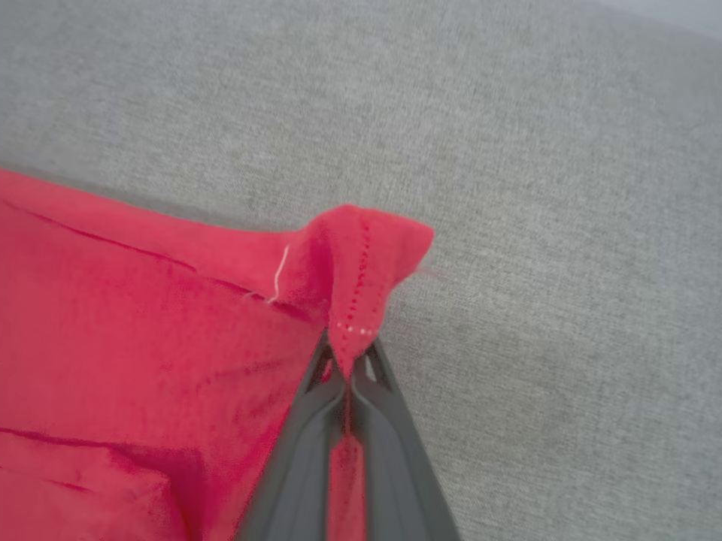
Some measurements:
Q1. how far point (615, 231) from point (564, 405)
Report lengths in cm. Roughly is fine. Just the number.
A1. 8

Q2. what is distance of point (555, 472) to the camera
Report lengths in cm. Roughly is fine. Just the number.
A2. 15

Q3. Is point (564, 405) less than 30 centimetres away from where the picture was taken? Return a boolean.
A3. true

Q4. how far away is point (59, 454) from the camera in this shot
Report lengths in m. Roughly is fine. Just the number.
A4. 0.12

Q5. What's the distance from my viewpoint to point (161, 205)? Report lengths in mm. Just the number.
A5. 157

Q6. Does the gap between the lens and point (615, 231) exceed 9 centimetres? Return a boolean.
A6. true

